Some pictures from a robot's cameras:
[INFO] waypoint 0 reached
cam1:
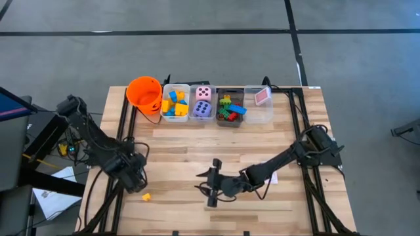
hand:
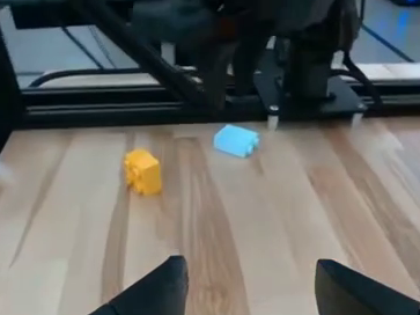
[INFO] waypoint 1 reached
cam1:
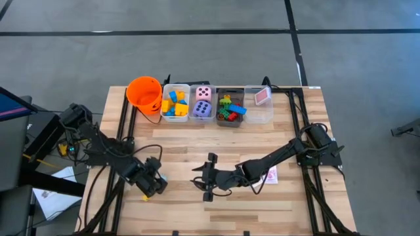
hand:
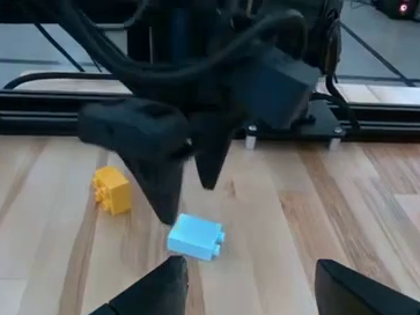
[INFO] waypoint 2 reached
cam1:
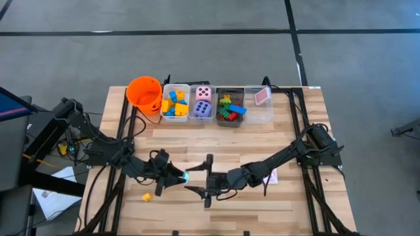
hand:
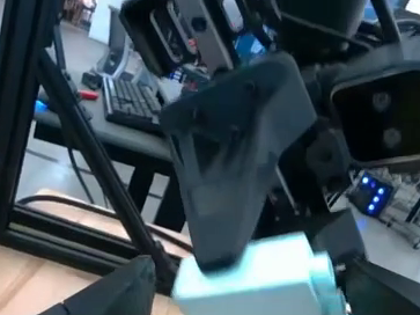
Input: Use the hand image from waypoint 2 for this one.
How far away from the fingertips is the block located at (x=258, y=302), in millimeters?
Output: 11 millimetres
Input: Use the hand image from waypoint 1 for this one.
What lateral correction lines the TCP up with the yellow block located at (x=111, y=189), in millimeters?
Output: 103 millimetres to the left
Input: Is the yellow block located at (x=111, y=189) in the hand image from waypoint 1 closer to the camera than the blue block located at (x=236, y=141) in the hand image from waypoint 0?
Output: Yep
